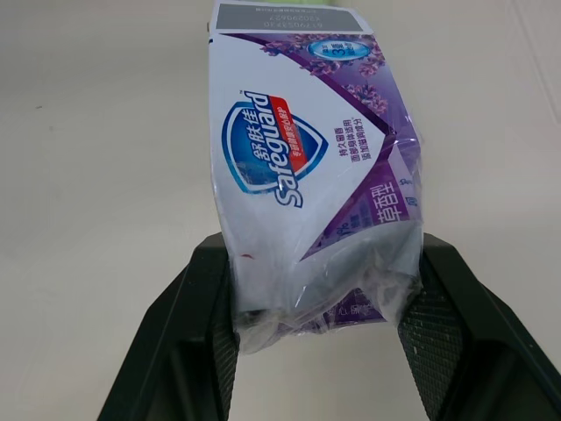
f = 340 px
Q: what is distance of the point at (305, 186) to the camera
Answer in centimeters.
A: 7.7 cm
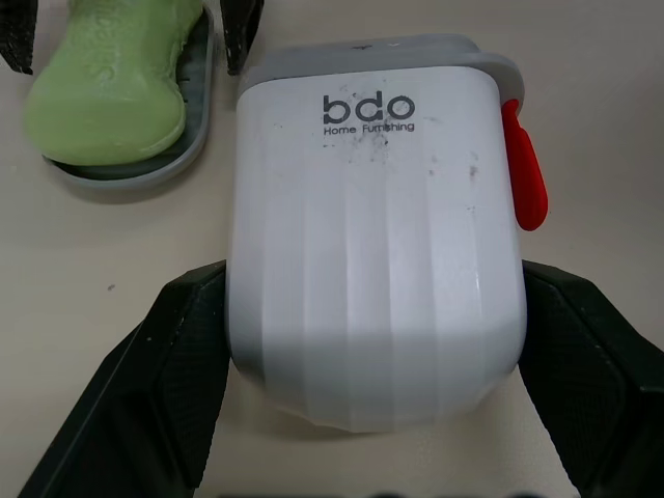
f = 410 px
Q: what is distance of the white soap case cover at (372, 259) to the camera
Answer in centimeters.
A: 7.3 cm
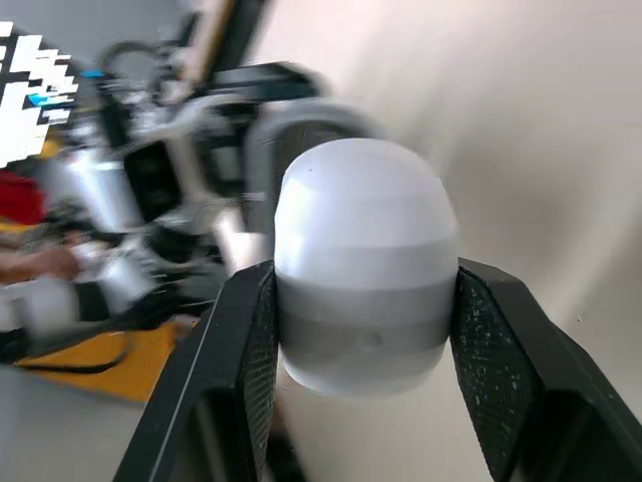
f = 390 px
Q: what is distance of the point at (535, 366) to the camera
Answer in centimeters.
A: 5.9 cm
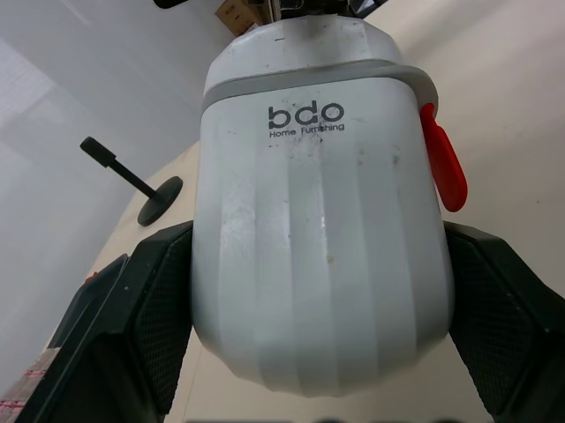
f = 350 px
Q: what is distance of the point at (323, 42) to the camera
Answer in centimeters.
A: 9.2 cm
